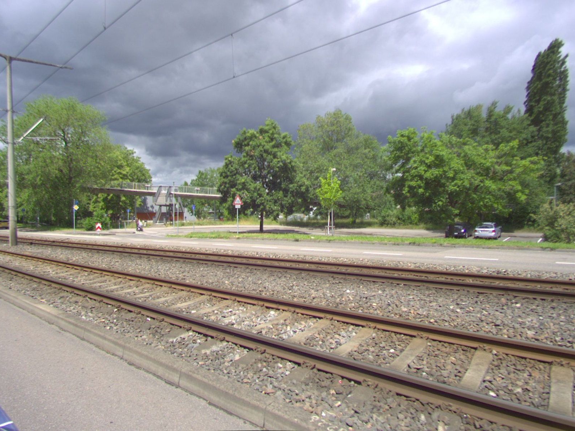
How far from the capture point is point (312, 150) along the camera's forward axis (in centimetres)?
4691

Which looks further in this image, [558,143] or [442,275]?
[558,143]

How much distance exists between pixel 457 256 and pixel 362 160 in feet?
109

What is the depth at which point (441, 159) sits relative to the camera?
66.3 feet

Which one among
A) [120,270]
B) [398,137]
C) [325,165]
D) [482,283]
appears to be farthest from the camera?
[325,165]

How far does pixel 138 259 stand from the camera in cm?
1195

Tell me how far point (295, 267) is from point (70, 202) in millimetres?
48595

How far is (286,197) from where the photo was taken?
39161 millimetres

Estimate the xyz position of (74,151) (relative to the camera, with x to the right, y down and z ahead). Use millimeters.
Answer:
(-27473, -8104, 44352)

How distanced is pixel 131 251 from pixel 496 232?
1173 inches

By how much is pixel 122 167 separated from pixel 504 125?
66537 millimetres

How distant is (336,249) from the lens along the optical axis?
16490 millimetres

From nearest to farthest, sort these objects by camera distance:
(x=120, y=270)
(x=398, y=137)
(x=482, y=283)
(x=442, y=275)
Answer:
(x=482, y=283), (x=442, y=275), (x=120, y=270), (x=398, y=137)

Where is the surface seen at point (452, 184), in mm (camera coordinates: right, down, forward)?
(8933, -1661, 20163)

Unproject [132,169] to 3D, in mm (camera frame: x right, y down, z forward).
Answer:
(-34487, -10013, 77559)

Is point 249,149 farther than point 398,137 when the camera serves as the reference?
Yes

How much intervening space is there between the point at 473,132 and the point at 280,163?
2013 centimetres

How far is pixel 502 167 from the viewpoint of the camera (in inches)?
858

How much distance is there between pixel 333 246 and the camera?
712 inches

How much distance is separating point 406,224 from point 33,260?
3922 centimetres

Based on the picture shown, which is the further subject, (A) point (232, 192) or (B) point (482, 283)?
(A) point (232, 192)

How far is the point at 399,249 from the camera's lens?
16158 millimetres

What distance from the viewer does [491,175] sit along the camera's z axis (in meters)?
24.7
